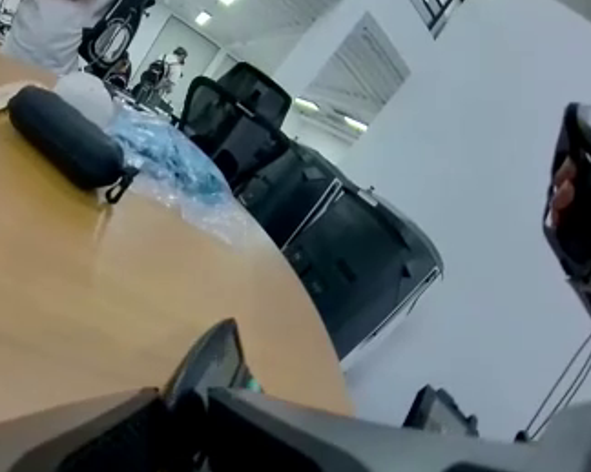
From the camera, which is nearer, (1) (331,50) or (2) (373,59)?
(1) (331,50)

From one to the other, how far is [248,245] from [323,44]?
2.290 m

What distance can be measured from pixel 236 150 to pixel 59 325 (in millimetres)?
1197

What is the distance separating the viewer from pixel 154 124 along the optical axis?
0.374 m

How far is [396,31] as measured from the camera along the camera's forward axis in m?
2.271

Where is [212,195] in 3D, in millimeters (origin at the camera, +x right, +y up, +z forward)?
(-124, 64, 409)

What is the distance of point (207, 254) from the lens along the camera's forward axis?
0.282m

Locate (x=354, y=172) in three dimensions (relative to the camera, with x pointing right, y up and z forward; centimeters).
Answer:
(53.9, 56.3, 257.1)

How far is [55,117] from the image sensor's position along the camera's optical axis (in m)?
0.171

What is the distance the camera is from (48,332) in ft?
0.298

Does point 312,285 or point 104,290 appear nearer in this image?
point 104,290

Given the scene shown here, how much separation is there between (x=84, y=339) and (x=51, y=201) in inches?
5.03

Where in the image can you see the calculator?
(212, 361)

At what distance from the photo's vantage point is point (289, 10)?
3124mm

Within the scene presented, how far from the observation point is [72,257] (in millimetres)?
136

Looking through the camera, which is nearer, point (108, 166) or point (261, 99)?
point (108, 166)

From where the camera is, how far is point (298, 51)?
2.099 meters

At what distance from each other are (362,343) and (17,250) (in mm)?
1277
